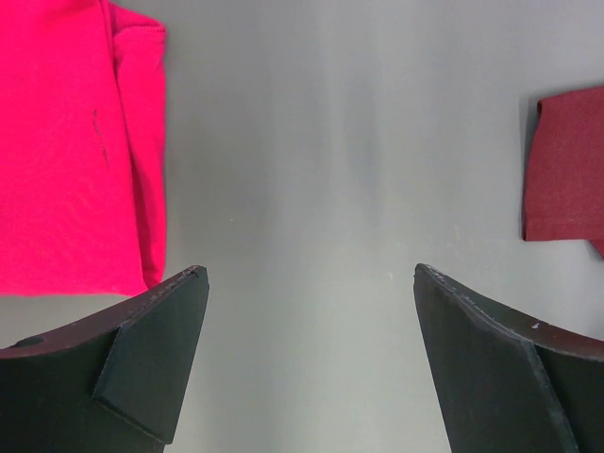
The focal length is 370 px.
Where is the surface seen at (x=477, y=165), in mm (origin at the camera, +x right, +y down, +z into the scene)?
(126, -46, 272)

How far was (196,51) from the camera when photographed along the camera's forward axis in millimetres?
254

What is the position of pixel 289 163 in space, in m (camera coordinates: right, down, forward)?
(-0.013, -0.046, 0.266)

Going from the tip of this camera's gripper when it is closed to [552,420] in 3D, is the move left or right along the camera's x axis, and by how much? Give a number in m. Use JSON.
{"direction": "right", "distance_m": 0.042}

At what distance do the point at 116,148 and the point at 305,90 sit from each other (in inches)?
5.19

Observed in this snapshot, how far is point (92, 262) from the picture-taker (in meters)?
0.24

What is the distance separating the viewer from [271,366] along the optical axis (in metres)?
0.28

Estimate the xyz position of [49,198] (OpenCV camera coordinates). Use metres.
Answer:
(-0.164, -0.018, 0.233)

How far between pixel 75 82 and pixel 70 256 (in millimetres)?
110

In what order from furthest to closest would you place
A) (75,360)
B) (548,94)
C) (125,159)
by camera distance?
(548,94)
(125,159)
(75,360)

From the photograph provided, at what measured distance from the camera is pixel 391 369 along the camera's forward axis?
0.946 feet

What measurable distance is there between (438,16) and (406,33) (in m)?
0.03

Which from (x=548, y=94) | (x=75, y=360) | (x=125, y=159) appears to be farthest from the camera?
(x=548, y=94)

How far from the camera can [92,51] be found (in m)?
0.23

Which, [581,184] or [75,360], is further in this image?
[581,184]

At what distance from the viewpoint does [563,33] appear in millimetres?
263

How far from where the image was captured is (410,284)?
281 mm

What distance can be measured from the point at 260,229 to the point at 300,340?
90 millimetres

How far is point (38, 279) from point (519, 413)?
27.4cm

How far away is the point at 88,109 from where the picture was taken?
23.0 centimetres

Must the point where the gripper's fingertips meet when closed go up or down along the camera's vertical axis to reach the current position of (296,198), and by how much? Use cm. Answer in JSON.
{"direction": "up", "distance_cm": 4.0}

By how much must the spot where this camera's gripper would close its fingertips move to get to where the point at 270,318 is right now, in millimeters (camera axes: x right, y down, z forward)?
(-29, 50, 130)

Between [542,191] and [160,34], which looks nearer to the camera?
[160,34]

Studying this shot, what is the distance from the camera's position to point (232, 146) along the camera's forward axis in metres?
0.26

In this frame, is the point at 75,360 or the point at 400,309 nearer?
the point at 75,360

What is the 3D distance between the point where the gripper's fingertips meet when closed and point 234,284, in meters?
0.14

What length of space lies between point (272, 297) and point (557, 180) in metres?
0.23
